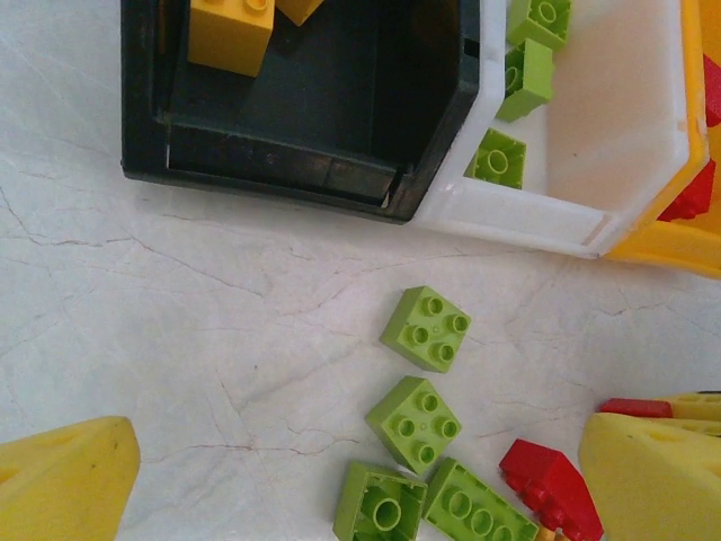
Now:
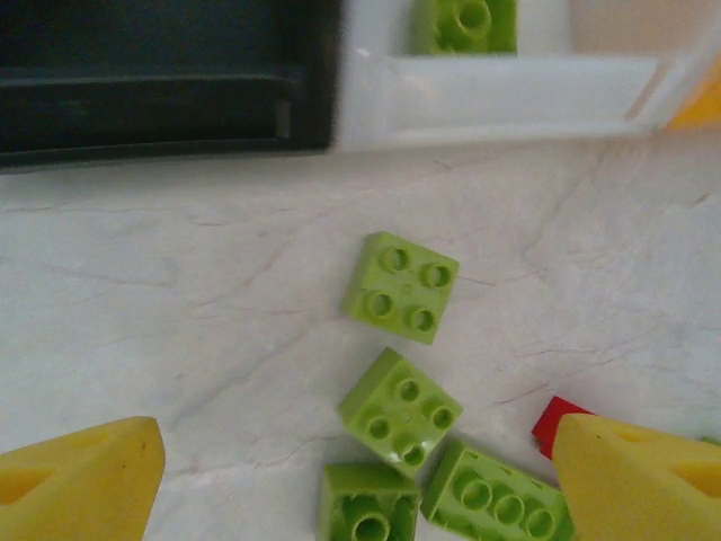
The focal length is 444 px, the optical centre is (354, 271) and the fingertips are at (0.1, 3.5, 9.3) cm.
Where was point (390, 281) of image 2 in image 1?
[427, 321]
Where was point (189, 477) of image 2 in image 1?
[245, 453]
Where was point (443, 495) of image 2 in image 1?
[437, 498]
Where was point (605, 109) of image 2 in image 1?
[571, 236]
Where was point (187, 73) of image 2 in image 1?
[349, 157]
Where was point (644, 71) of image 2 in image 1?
[596, 218]
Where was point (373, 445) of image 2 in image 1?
[396, 443]
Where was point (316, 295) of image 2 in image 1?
[364, 325]
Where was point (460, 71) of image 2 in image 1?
[494, 192]
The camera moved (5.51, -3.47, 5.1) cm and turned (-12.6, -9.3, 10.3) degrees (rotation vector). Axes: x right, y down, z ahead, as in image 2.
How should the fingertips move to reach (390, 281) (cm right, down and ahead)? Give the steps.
Match in image 1: (427, 321)
Lens distortion: small
Without the rotation = (427, 321) rotated by (12.6, 9.3, -10.3) degrees = (503, 202)
Disparity in x = 503 - 390 = 113 px
Pixels from centre = 503 - 354 = 149 px
Depth = (focal length * move right - pixels from centre * move ahead) / disparity = (444 * 5.51 - 149 * 5.1) / 113 = (2446.44 - 759.9) / 113 = 1686.54 / 113 = 14.9 cm
Right of the camera = (x - centre x) * depth / focal length = (390 - 354) * 14.9 / 444 = 1.2 cm
Down from the camera = (y - centre y) * depth / focal length = (281 - 271) * 14.9 / 444 = 0.3 cm
Offset = (right, down, depth) - fingertips = (1.2, 0.3, 14.9) - (0.1, 3.5, 9.3) = (1.1, -3.2, 5.6) cm
Between the fingers? no
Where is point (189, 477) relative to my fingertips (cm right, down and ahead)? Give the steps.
Match in image 1: (245, 453)
Lens distortion: small
Without the rotation = (245, 453) rotated by (12.6, 9.3, -10.3) degrees = (346, 353)
Disparity in x = 346 - 189 = 157 px
Pixels from centre = 346 - 354 = -8 px
Depth = (focal length * move right - pixels from centre * move ahead) / disparity = (444 * 5.51 - (-8) * 5.1) / 157 = (2446.44 - (-40.8)) / 157 = 2487.24 / 157 = 15.8 cm
Right of the camera = (x - centre x) * depth / focal length = (189 - 354) * 15.8 / 444 = -5.9 cm
Down from the camera = (y - centre y) * depth / focal length = (477 - 271) * 15.8 / 444 = 7.3 cm
Offset = (right, down, depth) - fingertips = (-5.9, 7.3, 15.8) - (0.1, 3.5, 9.3) = (-6.0, 3.8, 6.5) cm
Between the fingers? no
